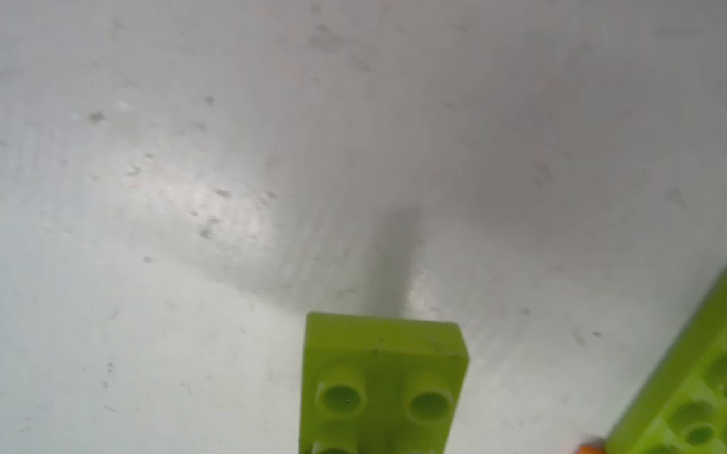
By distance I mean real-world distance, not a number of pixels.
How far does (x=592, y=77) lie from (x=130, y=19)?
0.10m

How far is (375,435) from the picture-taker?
0.293ft

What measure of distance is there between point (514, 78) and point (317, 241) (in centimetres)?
5.8

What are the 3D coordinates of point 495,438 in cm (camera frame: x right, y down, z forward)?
(4.1, 6.4, 15.0)

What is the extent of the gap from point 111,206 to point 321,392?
0.07 m

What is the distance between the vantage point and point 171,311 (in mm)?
116

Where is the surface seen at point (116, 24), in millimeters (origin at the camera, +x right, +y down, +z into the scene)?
(-55, -42, 86)

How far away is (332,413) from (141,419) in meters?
0.09

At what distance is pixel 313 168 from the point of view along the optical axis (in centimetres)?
10.6

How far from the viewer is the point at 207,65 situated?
0.304ft

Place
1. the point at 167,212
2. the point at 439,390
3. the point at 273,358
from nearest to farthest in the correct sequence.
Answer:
the point at 439,390 < the point at 167,212 < the point at 273,358

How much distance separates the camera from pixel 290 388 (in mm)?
133

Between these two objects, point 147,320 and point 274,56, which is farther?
point 147,320

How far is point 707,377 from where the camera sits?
0.14 m

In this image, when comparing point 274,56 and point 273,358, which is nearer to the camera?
point 274,56

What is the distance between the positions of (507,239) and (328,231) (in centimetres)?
4.6

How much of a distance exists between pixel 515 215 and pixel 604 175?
0.071 feet

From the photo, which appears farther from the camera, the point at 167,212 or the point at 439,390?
the point at 167,212

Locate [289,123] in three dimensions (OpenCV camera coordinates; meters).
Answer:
(-0.018, -0.023, 0.101)

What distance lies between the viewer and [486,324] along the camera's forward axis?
0.13 meters

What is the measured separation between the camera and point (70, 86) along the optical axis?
3.52 inches

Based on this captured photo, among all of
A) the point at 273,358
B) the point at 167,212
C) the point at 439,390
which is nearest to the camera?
the point at 439,390

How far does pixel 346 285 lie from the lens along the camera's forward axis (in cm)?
12.0
